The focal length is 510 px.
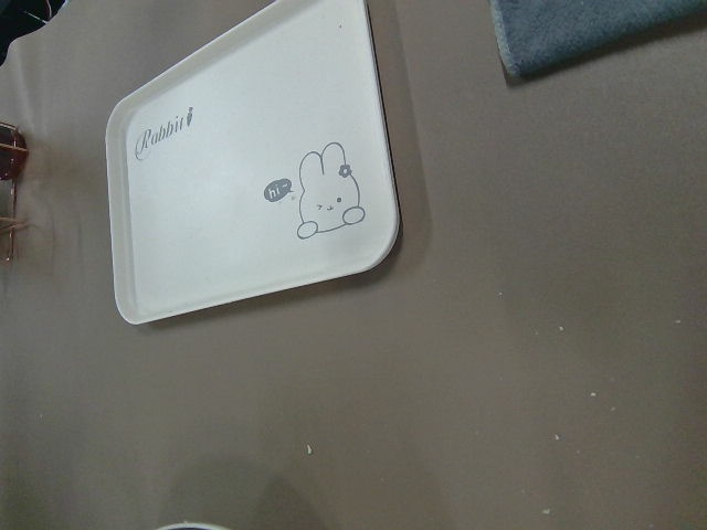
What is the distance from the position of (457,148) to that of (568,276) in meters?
0.102

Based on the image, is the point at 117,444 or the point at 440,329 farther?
the point at 117,444

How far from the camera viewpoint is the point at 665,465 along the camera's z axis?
0.246 m

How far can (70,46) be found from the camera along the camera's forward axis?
59.0 centimetres

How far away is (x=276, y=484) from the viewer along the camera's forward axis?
0.379 meters

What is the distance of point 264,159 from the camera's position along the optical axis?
1.329 feet

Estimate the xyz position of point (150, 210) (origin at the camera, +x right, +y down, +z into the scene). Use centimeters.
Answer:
(-19.3, -5.0, 48.3)

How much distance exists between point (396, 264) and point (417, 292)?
0.024m

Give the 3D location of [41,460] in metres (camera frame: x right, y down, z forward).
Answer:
(-0.350, 0.221, 0.568)

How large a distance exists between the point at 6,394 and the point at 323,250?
1.671 ft

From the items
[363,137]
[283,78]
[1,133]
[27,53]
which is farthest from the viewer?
[27,53]

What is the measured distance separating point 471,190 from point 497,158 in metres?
0.024

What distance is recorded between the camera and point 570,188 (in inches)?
10.97

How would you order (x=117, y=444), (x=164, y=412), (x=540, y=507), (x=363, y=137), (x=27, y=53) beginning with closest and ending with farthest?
(x=540, y=507)
(x=363, y=137)
(x=164, y=412)
(x=117, y=444)
(x=27, y=53)

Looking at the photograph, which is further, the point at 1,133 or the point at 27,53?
the point at 27,53

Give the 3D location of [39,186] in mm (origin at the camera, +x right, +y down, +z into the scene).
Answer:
(-378, -93, 611)

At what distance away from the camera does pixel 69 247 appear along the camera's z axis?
56.4 cm

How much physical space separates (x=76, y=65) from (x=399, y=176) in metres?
0.452

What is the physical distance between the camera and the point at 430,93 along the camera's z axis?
32.9cm

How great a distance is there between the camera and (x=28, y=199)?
62.3 centimetres

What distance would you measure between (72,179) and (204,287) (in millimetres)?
257

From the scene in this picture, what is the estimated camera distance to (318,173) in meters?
0.374

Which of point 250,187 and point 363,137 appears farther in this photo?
point 250,187
